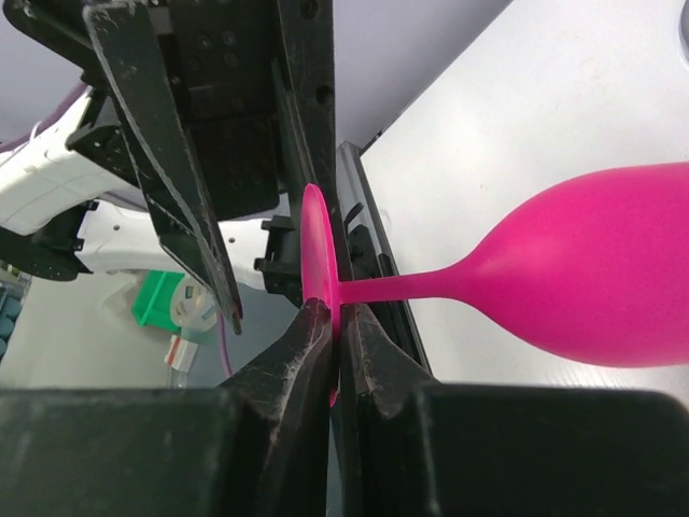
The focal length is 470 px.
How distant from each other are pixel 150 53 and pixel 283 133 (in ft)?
0.19

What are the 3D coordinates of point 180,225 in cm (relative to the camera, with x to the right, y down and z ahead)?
(-7.2, -1.4, 20.3)

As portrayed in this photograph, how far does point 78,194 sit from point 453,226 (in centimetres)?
36.7

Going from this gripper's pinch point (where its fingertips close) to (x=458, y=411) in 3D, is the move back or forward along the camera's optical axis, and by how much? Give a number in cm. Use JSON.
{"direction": "back", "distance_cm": 11.6}

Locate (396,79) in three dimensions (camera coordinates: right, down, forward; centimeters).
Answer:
(7.9, -27.1, 69.9)

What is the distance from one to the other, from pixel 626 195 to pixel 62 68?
667mm

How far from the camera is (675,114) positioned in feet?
1.23

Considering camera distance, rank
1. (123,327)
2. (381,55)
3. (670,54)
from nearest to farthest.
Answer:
(670,54) < (381,55) < (123,327)

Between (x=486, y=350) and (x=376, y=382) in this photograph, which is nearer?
(x=376, y=382)

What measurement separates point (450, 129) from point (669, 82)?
240mm

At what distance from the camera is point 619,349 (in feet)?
0.52

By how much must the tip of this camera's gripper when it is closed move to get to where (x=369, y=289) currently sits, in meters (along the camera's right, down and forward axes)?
(0.011, -0.007, 0.012)

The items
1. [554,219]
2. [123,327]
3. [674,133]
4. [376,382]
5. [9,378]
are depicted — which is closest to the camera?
[376,382]

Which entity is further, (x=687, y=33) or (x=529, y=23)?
(x=529, y=23)

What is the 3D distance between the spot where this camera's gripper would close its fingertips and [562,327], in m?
0.08

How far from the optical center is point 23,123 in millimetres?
632

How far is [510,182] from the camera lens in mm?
477

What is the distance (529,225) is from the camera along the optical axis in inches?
6.43

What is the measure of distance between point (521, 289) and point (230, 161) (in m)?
0.13

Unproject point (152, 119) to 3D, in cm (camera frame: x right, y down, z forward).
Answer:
(-6.8, -5.0, 16.4)

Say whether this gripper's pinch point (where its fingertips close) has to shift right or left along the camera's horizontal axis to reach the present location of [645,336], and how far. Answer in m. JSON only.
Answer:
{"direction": "right", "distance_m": 0.103}

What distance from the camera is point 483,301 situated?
0.547 feet

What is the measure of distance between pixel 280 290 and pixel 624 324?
382 mm

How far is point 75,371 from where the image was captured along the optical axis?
2059 millimetres

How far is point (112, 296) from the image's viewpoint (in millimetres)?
2360

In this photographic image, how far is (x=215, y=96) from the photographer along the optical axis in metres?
0.19
